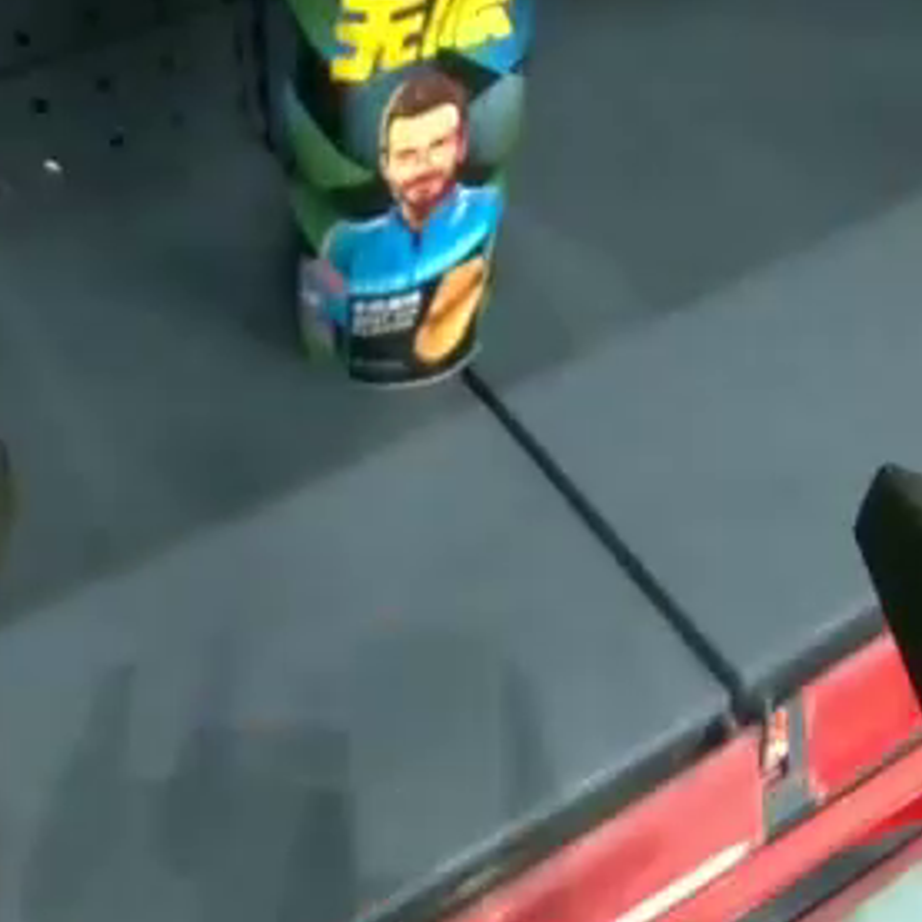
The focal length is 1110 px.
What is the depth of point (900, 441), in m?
0.356
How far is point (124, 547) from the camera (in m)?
0.336
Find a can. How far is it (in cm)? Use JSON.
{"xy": [404, 34], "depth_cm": 25.7}
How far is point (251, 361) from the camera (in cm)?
37.9
